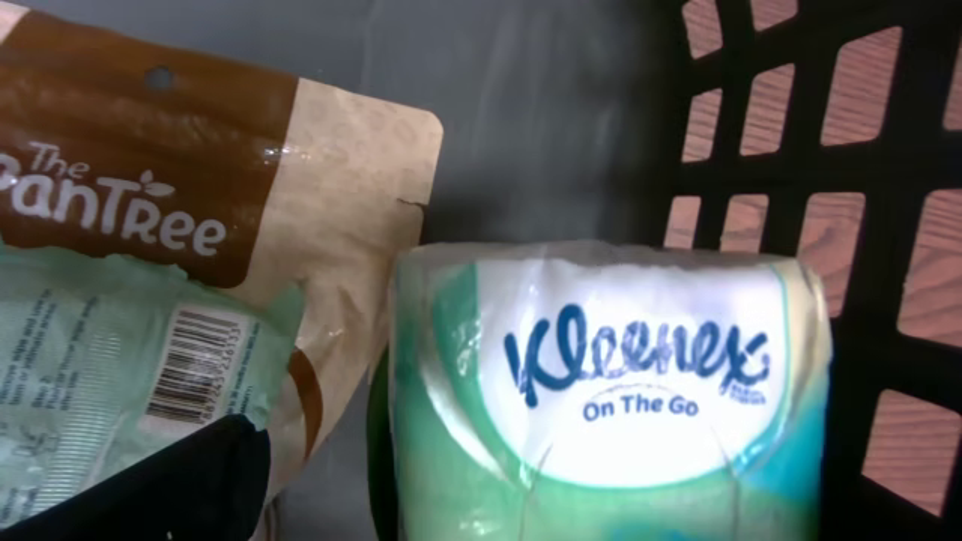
The axial distance from the jaws to the teal packet @ 142,355 is 1.8 centimetres.
For the TCP to aim directly at the teal packet @ 142,355, the required in-plane correction is 7.5 centimetres left and 0.8 centimetres up.
